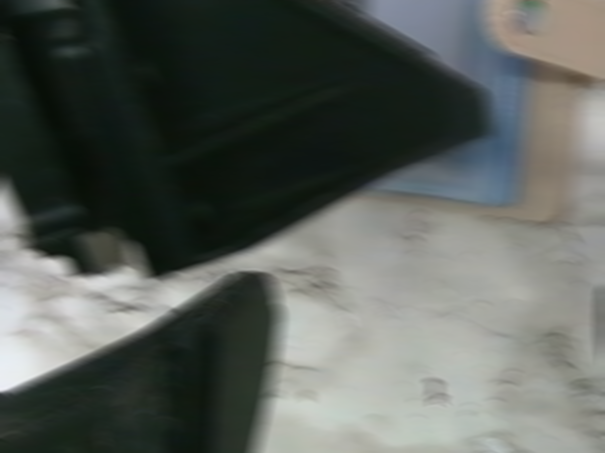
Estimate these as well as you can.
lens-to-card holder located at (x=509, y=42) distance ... 19.5 cm
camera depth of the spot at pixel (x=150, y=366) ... 10.1 cm
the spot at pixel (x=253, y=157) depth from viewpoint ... 16.2 cm
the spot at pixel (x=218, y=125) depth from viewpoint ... 15.6 cm
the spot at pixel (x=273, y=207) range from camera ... 16.4 cm
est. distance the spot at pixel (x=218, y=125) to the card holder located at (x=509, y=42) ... 8.9 cm
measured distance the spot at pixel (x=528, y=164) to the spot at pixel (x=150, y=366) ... 15.2 cm
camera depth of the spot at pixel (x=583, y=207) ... 20.9 cm
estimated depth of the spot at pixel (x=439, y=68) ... 16.6 cm
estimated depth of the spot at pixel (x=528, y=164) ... 21.9 cm
